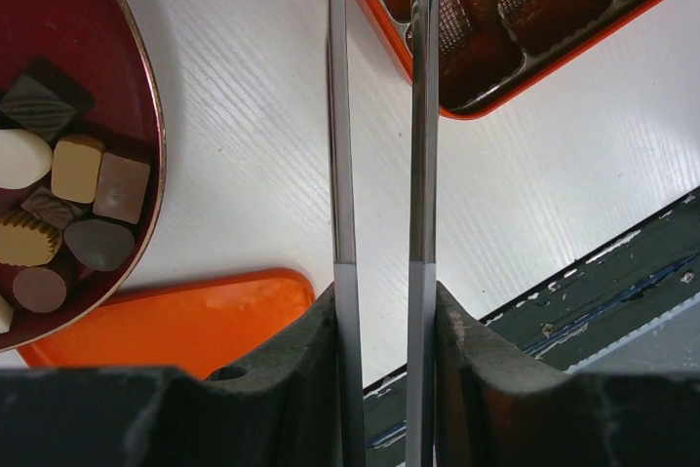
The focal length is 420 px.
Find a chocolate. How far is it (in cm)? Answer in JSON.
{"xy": [46, 101], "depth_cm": 18.3}
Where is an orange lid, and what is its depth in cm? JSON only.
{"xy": [186, 326], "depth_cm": 28.1}
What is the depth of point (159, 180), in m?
0.204
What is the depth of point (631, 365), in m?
0.422
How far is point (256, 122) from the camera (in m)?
0.225
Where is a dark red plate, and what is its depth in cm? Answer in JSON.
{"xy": [77, 32], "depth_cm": 18.5}
